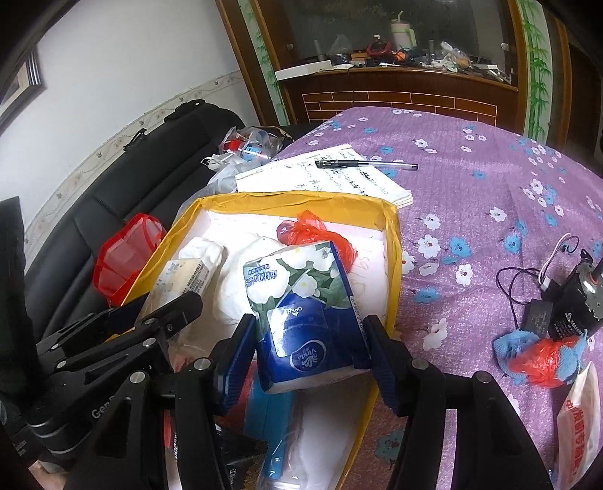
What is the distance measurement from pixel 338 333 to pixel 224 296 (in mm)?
112

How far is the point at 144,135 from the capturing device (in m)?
0.813

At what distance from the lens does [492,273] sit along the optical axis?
6.14 inches

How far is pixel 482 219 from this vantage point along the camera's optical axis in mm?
197

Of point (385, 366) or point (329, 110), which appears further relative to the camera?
point (329, 110)

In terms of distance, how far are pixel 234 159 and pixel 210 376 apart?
99.3 cm

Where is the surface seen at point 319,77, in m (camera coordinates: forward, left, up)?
(0.888, -0.057, 0.897)

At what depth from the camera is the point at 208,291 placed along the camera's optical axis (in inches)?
7.92

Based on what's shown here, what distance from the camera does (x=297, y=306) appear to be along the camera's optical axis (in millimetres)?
109

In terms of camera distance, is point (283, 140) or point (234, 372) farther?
point (283, 140)

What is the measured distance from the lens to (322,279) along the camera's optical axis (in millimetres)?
116

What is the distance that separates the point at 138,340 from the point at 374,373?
0.368ft

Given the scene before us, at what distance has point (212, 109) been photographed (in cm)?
99.3

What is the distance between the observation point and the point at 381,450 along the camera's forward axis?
0.339ft

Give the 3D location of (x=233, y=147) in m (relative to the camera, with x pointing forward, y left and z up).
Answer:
(0.940, 0.339, 0.511)

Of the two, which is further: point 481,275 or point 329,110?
point 329,110

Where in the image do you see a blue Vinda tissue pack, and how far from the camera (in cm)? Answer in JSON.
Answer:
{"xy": [305, 313], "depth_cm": 10.7}

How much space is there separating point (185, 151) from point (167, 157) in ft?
0.323
